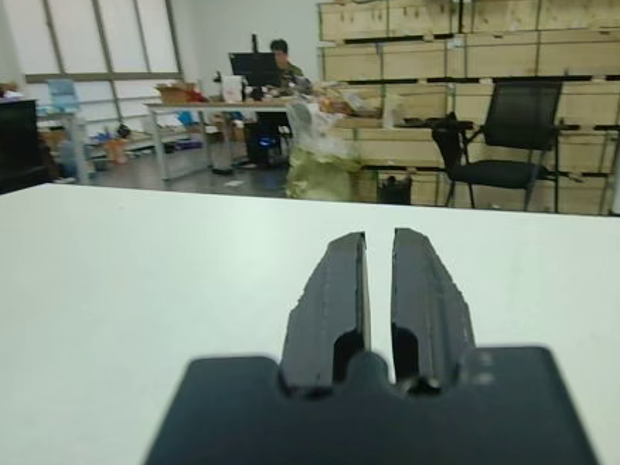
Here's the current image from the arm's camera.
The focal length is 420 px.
* **depth to point (575, 338) (feet):** 1
* **depth to point (306, 219) (feet):** 2
* **depth to point (377, 143) (feet):** 9
* **depth to point (576, 17) (feet):** 7
* **depth to point (469, 200) (feet):** 8
* **depth to point (406, 111) (feet):** 9
* **point-to-point distance point (469, 200)–point (576, 17) (feet):** 4
